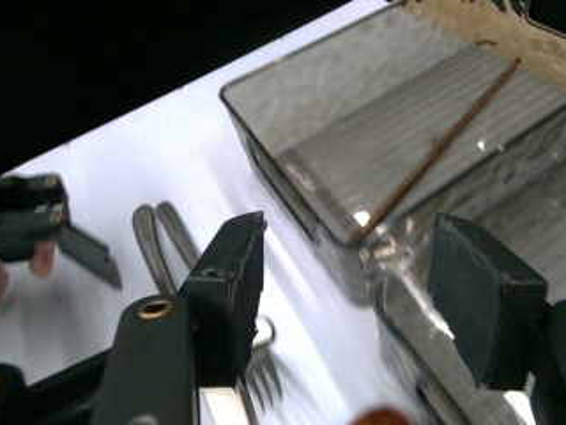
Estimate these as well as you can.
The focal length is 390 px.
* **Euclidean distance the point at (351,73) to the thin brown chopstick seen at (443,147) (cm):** 9.4
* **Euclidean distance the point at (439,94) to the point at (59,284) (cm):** 33.7
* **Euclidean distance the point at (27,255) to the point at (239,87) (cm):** 16.5
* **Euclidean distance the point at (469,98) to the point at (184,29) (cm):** 34.3
